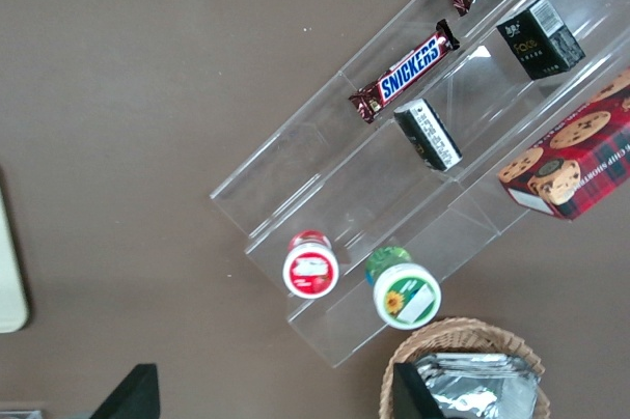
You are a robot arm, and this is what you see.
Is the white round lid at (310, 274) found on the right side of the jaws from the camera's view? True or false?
True.
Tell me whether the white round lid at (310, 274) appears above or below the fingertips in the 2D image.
Above.
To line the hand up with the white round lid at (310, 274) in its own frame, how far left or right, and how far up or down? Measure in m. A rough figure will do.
right 0.02, down 0.02
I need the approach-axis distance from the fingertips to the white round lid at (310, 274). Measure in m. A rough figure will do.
0.24
